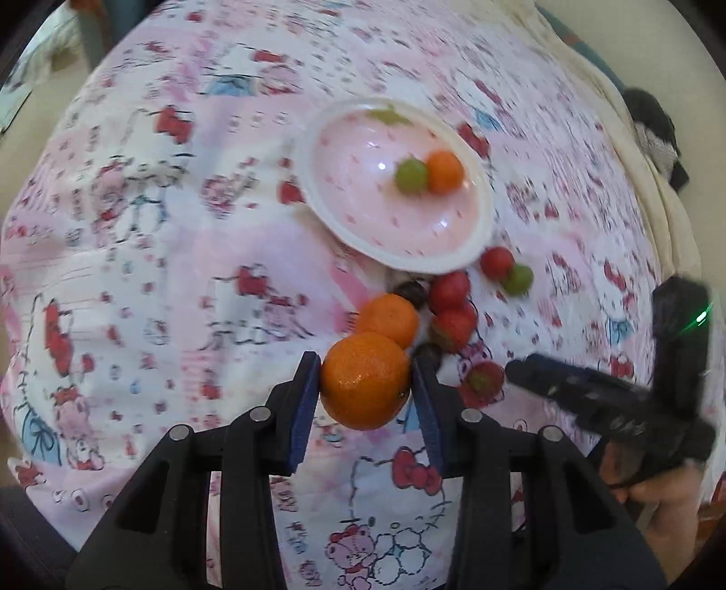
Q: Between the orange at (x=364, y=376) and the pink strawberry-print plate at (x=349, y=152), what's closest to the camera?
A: orange
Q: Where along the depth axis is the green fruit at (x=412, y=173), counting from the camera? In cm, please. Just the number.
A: 23.0
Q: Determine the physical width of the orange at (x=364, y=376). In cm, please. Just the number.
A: 3.5
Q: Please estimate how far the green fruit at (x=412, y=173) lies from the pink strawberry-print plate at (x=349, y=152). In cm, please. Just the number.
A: 6.5
